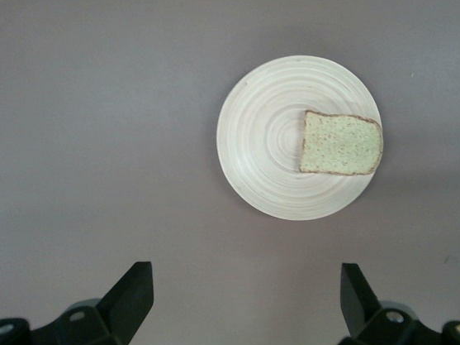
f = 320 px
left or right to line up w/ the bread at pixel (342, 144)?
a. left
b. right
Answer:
b. right
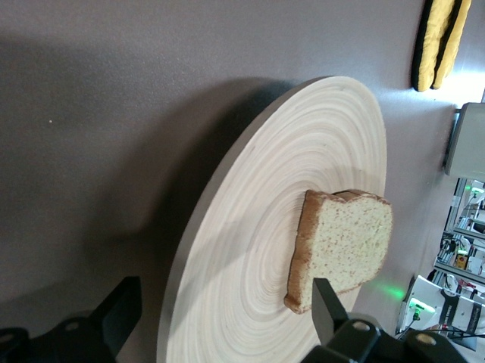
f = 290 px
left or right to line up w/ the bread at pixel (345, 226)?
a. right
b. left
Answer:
a. right
